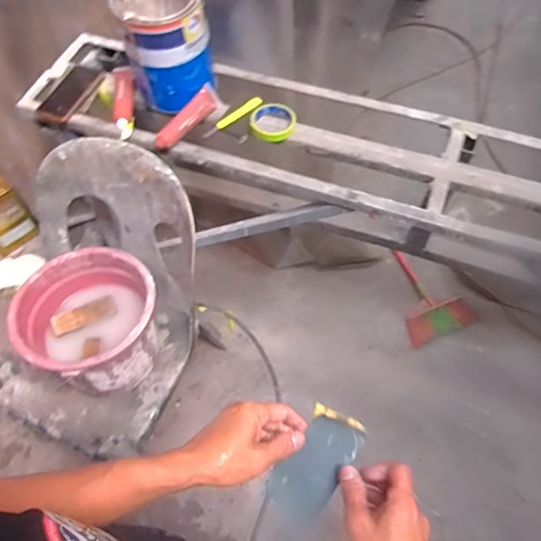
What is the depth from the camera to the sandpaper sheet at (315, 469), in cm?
52.3
